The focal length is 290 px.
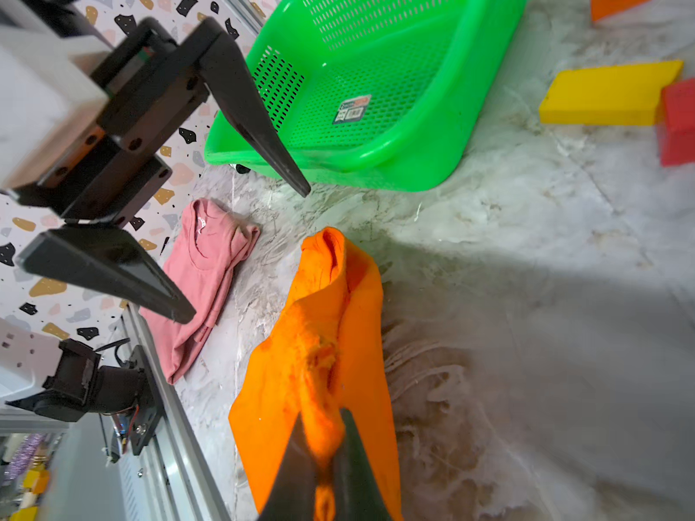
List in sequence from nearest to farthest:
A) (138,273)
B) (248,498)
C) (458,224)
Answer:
(138,273) → (458,224) → (248,498)

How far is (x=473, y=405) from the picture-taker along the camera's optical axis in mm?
184

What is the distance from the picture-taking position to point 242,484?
270 mm

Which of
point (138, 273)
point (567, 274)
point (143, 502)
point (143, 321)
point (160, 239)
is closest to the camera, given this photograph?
point (138, 273)

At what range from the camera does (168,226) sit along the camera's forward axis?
710 mm

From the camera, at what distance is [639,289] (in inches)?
6.31

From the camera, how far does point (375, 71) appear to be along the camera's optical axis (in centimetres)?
36.9

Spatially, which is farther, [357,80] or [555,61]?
[357,80]

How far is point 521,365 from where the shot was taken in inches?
6.97

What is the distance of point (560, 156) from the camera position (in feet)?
0.679

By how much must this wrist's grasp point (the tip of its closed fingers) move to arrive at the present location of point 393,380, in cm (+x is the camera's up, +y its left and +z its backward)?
(-3.2, -4.0, -12.4)

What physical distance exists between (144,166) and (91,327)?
71.3cm

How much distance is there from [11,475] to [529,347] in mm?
1227

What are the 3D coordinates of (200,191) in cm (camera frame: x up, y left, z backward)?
(14.7, 33.4, -63.8)

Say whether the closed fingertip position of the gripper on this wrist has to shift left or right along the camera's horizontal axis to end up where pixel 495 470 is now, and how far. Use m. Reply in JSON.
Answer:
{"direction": "right", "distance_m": 0.087}

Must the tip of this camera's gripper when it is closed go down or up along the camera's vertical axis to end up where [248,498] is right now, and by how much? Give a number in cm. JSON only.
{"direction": "down", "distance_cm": 15.2}

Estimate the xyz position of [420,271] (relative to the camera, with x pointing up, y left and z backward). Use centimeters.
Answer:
(-0.8, -5.7, -23.8)

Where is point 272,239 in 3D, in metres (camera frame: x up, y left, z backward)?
(0.027, 0.103, -0.388)

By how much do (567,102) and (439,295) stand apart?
144mm

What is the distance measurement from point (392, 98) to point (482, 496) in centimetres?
33.4

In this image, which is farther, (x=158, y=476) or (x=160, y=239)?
(x=160, y=239)

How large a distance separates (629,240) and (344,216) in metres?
0.217

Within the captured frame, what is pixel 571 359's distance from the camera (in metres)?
0.165

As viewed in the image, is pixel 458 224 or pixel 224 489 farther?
pixel 224 489

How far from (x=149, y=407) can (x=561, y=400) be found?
49.2cm

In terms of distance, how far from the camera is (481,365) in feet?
0.621

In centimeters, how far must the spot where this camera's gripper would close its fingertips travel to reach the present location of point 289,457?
2.6
